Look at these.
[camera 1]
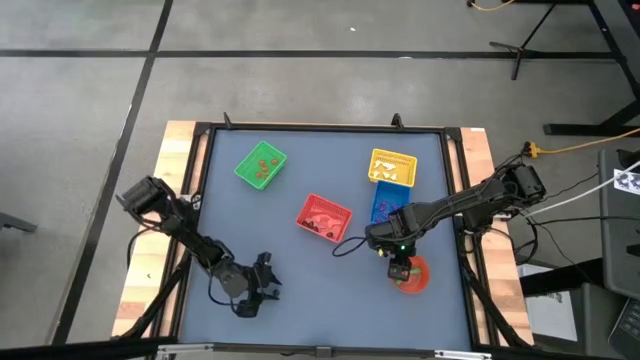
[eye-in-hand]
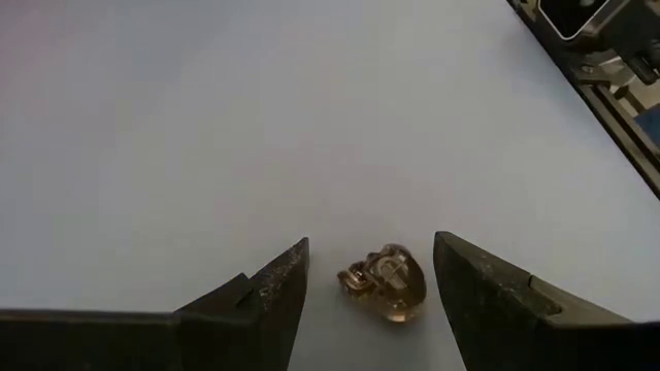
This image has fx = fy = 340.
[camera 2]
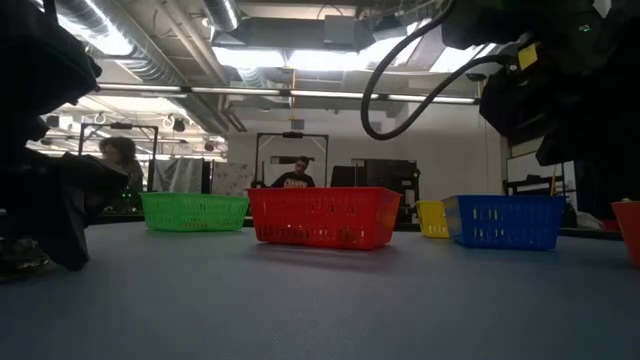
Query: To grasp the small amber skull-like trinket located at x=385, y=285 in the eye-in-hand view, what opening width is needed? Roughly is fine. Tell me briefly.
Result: roughly 2 centimeters
